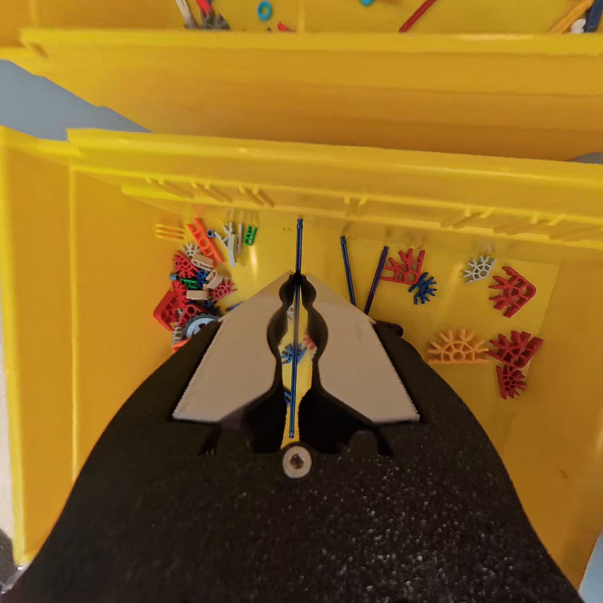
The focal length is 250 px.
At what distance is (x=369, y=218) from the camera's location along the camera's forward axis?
12.9 centimetres

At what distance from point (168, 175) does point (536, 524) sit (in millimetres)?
274

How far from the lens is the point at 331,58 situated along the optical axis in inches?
3.23

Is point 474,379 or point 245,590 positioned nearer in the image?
point 245,590

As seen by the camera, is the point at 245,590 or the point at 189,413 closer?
the point at 245,590

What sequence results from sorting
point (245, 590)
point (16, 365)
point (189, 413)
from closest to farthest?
1. point (245, 590)
2. point (189, 413)
3. point (16, 365)

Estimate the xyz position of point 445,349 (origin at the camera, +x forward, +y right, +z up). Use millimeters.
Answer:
(173, 99, -33)

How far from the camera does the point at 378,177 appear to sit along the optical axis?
0.281ft

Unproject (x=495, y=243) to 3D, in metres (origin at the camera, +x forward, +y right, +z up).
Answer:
(0.133, 0.102, 0.031)

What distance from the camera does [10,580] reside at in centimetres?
124.1

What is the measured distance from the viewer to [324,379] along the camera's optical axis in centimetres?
7.5

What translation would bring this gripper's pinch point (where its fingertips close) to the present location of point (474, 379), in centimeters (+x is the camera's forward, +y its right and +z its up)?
(2.3, 12.0, -6.8)

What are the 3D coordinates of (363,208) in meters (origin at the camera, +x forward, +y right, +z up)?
(0.115, 0.028, 0.042)

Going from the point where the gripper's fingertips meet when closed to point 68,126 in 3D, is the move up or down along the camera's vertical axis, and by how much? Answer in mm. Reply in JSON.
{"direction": "up", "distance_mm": 126}

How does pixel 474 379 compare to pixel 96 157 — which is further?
pixel 474 379

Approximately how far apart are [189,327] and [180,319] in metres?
0.02

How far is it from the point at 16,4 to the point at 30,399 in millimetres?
177

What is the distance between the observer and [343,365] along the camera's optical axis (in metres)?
0.08

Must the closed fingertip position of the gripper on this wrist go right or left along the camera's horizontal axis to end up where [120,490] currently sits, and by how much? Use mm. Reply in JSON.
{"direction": "left", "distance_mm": 36}

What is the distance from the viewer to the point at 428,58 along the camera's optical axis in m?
0.08

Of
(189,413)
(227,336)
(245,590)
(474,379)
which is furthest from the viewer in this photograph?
(474,379)

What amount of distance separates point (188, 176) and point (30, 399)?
0.13m

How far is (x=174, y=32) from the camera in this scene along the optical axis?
0.270 ft

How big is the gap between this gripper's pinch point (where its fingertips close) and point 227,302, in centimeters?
7.7

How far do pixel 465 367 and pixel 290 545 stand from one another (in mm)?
177

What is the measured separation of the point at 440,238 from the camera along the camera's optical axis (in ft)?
0.46

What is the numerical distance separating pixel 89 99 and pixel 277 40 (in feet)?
0.42
